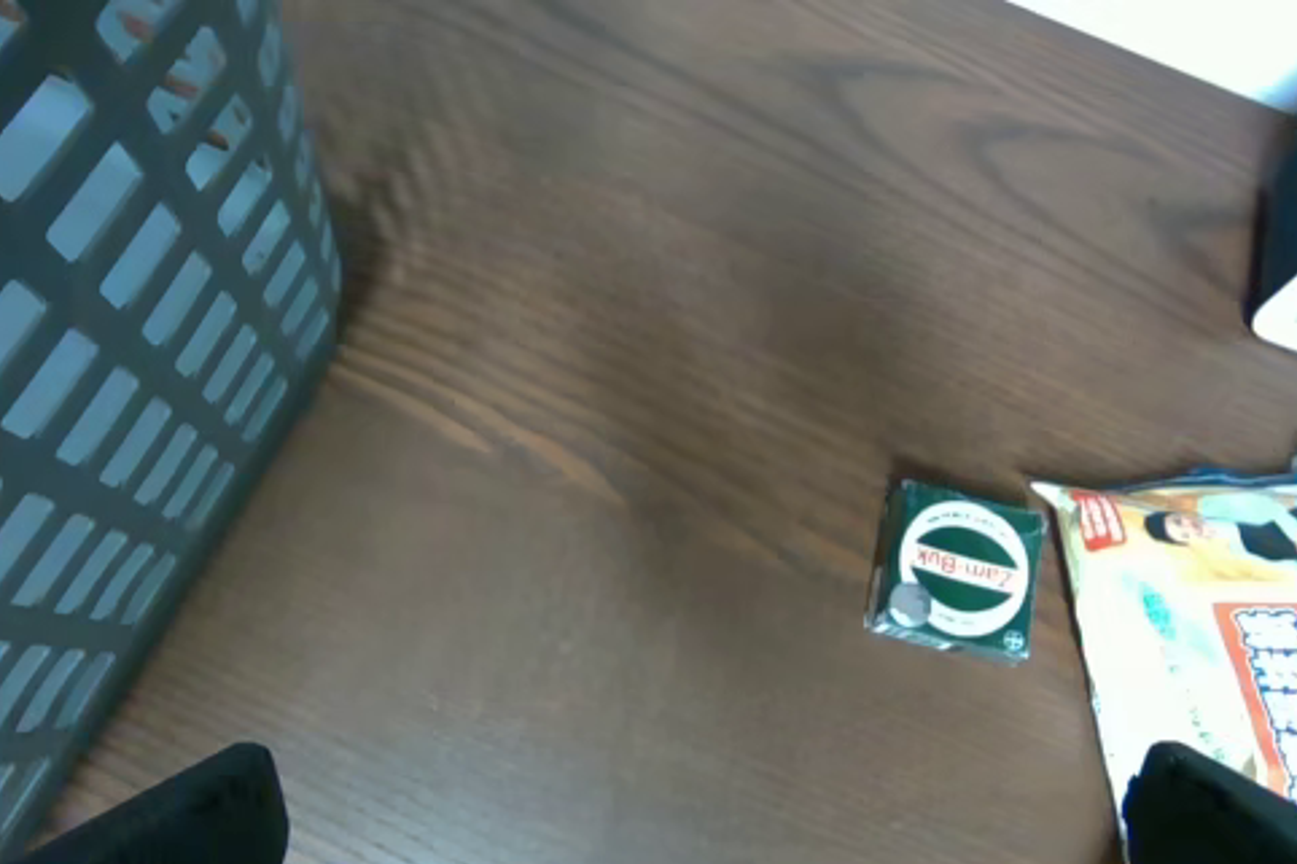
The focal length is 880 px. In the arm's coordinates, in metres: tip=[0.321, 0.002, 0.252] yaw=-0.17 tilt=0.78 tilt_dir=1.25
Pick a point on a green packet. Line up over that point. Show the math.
Green packet: at (956, 542)
Spot straight below the gripper: (598, 776)
Gap right in the picture ≈ 0.141 m
Gap up in the picture ≈ 0.092 m
Picture right, in the arm's axes = (cos(yaw), sin(yaw)) = (cos(-0.17), sin(-0.17)) = (0.986, -0.169)
Picture up, in the arm's axes = (-sin(yaw), cos(yaw)) = (0.169, 0.986)
Move = gap right × picture right + gap up × picture up = 0.141 × (0.986, -0.169) + 0.092 × (0.169, 0.986) = (0.155, 0.067) m
Target = tip + move = (0.321, 0.002) + (0.155, 0.067) = (0.476, 0.069) m
Distance to move = √(0.155² + 0.067²) = 0.169 m
Lined up already (within 0.02 m)? 0.169 ≥ 0.02, so no
